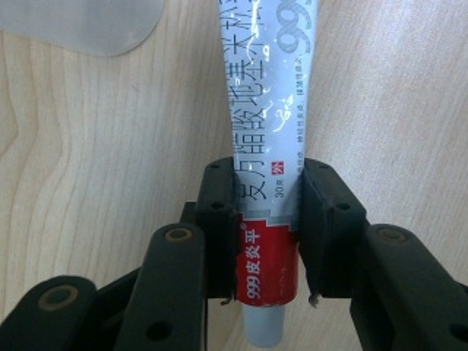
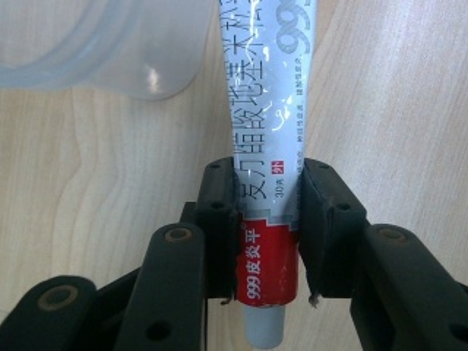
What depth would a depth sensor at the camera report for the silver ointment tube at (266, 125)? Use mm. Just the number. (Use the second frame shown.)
87

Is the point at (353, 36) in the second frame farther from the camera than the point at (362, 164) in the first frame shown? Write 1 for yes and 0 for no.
1

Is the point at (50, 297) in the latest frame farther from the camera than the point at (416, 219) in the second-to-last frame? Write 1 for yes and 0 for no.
0

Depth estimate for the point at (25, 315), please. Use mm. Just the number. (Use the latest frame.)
54

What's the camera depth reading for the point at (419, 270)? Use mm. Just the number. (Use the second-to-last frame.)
61

